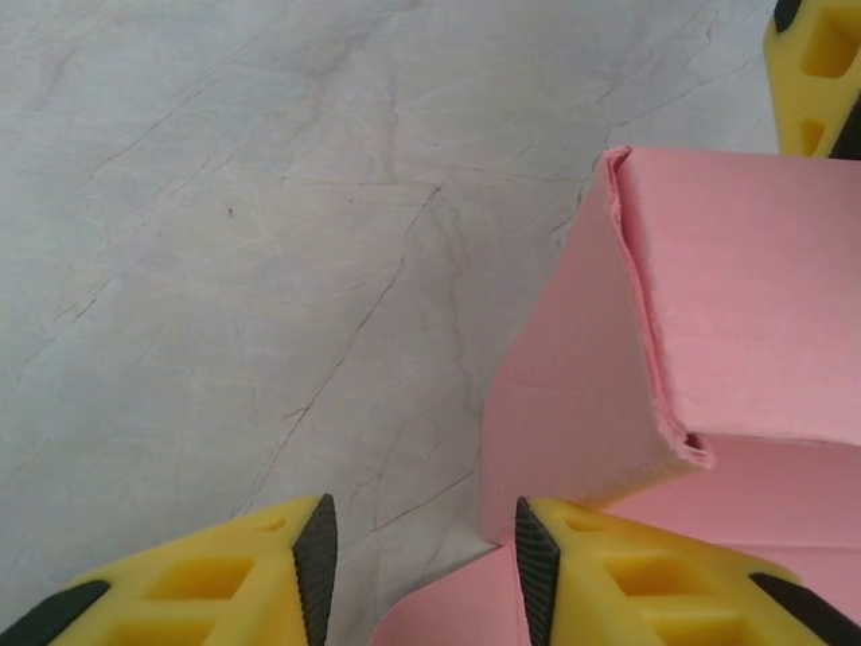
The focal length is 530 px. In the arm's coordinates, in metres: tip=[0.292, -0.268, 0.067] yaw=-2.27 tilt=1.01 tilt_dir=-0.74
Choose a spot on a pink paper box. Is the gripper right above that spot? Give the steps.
Pink paper box: at (686, 346)
Where the gripper would land: (415, 564)
Gap right in the image ≈ 0.027 m
Gap up in the image ≈ 0.011 m
Image right, in the arm's axes = (cos(yaw), sin(yaw)) = (cos(-2.27), sin(-2.27)) = (-0.644, -0.765)
Image up, in the arm's axes = (-sin(yaw), cos(yaw)) = (0.765, -0.644)
Move = gap right × image right + gap up × image up = 0.027 × (-0.644, -0.765) + 0.011 × (0.765, -0.644) = (-0.009, -0.028) m
New position = tip + move = (0.292, -0.268) + (-0.009, -0.028) = (0.283, -0.296) m
Distance to move = √((-0.009)² + (-0.028)²) = 0.029 m
Lined up (within 0.02 m)? 0.029 ≥ 0.02, so no
